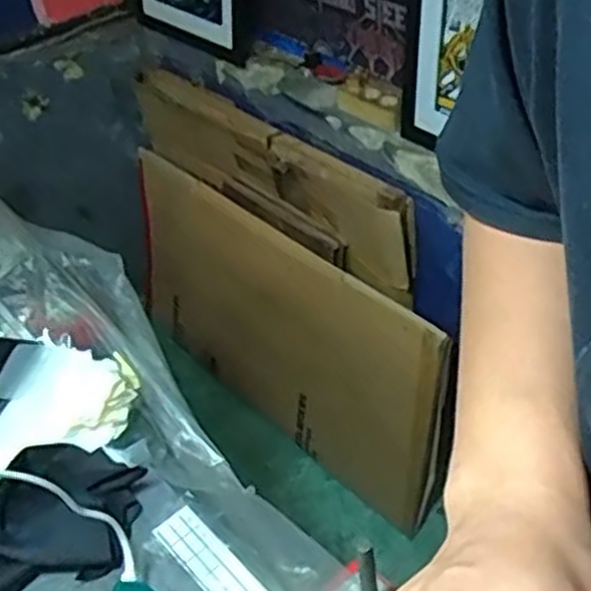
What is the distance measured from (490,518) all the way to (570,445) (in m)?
0.050

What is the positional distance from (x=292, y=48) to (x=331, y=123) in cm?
24.1

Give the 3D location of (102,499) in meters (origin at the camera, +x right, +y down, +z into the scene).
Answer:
(-0.148, 0.157, 0.619)

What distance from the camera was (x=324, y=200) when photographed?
1422mm

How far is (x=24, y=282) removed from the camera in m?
0.840

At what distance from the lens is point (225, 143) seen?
1658 millimetres

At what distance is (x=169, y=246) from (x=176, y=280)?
0.098 metres

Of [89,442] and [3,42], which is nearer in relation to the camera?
[89,442]

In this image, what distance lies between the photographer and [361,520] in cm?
157.1

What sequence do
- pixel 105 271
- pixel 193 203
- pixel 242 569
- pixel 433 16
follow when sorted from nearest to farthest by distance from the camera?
pixel 242 569 < pixel 105 271 < pixel 433 16 < pixel 193 203

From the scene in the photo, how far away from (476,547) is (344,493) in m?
1.392

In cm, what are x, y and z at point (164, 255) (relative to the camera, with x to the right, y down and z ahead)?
(-30.4, -9.5, 182.6)

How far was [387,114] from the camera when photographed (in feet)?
4.340

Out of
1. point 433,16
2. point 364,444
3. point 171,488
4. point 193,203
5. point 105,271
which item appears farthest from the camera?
point 193,203

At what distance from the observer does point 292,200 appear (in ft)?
5.112

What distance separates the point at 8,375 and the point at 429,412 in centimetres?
78.6

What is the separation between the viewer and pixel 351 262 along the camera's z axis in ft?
4.694

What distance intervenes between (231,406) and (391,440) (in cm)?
41.2

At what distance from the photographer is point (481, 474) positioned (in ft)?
1.001

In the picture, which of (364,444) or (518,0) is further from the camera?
(364,444)

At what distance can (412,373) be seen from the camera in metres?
1.551

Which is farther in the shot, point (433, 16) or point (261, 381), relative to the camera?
point (261, 381)

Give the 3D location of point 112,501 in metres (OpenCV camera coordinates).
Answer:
(-0.142, 0.161, 0.627)
